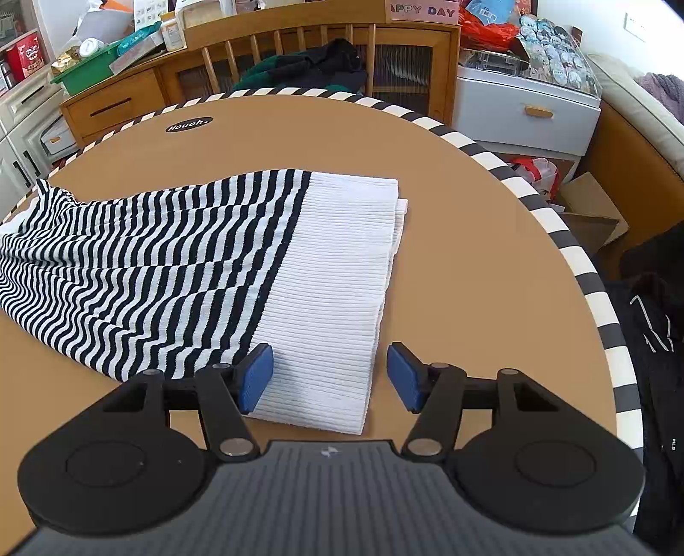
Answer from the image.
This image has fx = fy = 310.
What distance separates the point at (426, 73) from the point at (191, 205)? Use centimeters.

73.7 cm

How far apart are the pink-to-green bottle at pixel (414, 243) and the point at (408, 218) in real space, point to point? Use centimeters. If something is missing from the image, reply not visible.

not visible

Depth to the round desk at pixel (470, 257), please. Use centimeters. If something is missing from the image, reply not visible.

20.3 cm

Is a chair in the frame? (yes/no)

Yes

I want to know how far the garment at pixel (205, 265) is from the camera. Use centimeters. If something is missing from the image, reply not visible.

21.6 cm

